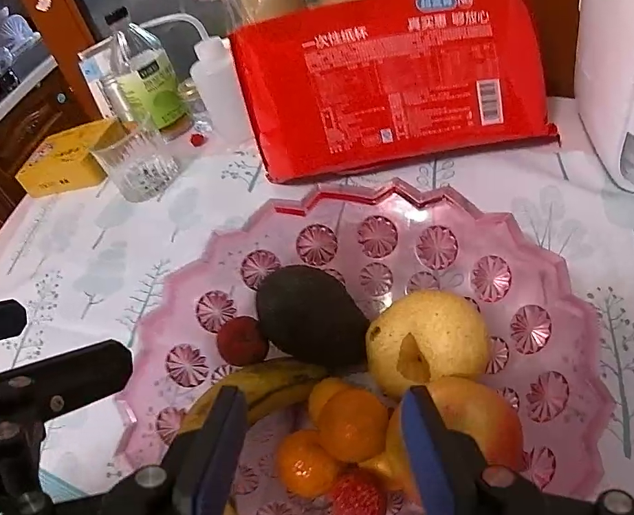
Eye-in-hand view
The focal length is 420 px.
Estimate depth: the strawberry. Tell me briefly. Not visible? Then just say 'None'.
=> Depth: 183 mm.
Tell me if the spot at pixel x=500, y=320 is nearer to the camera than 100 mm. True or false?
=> false
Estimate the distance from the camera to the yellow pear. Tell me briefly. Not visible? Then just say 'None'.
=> It's 212 mm away.
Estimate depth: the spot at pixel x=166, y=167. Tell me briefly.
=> 462 mm.
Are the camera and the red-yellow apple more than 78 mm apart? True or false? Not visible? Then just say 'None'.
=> true
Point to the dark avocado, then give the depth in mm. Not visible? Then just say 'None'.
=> x=308, y=318, 248 mm
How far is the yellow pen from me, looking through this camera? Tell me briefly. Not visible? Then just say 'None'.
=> None
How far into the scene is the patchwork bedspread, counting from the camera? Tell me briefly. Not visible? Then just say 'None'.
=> None
